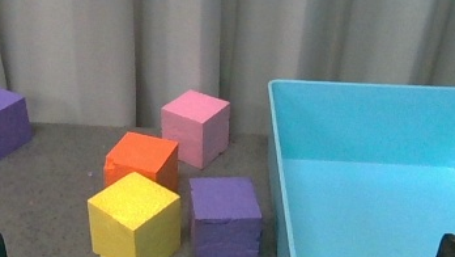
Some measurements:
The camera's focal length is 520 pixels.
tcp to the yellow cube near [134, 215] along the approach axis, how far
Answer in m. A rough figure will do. About 0.27 m
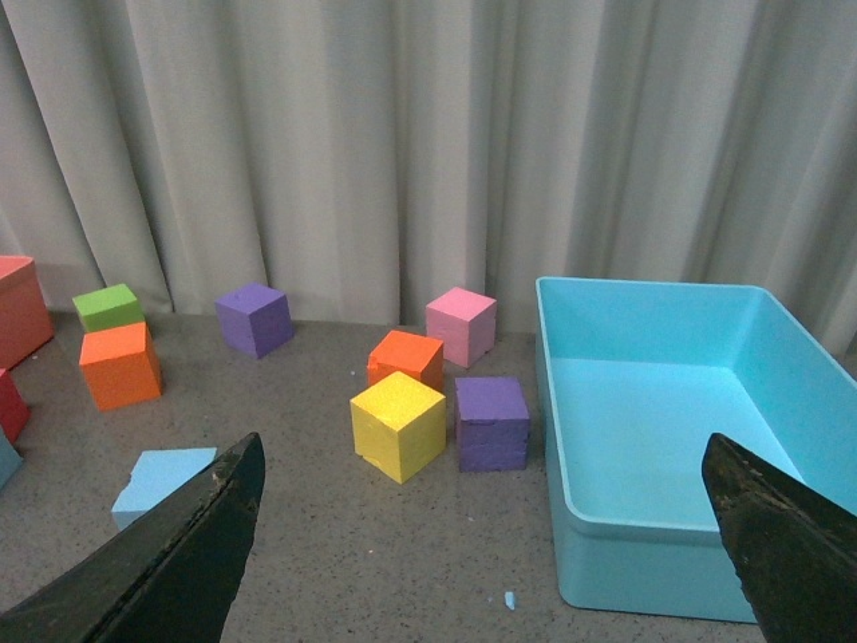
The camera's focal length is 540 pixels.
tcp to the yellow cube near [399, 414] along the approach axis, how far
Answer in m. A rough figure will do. About 0.27 m
